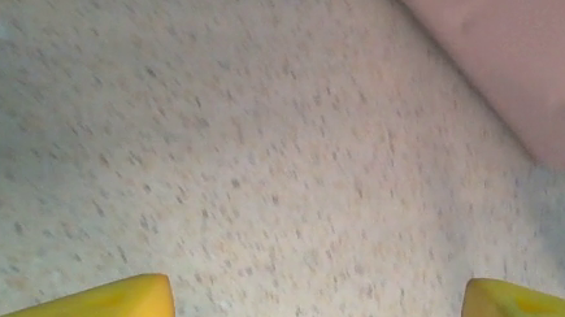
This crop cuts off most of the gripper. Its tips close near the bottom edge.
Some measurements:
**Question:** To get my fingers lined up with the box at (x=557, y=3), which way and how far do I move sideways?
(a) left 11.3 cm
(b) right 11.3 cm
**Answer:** (b) right 11.3 cm

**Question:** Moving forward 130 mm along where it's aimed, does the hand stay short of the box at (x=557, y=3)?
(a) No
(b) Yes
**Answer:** (b) Yes

